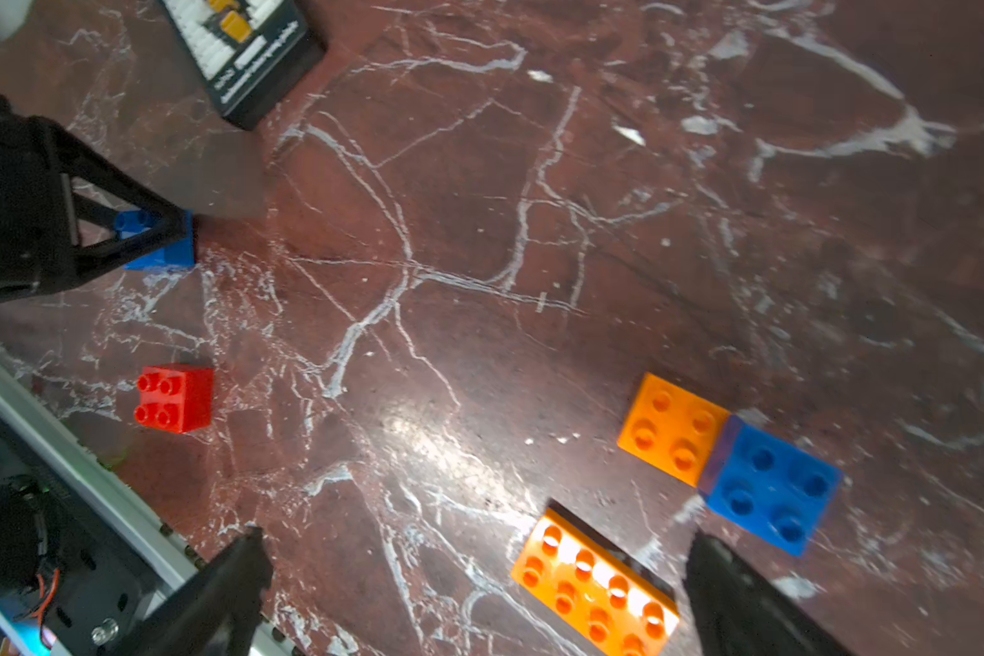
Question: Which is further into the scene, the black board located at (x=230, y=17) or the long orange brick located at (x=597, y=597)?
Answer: My answer is the black board.

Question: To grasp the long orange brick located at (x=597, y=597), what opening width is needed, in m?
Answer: I'd put it at 0.034 meters.

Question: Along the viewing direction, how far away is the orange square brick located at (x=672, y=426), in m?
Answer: The orange square brick located at (x=672, y=426) sits about 0.177 meters away.

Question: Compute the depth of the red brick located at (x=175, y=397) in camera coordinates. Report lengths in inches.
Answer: Looks like 9.4 inches.

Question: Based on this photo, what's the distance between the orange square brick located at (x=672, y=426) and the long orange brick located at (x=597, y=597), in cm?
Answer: Close to 7.6 centimeters.

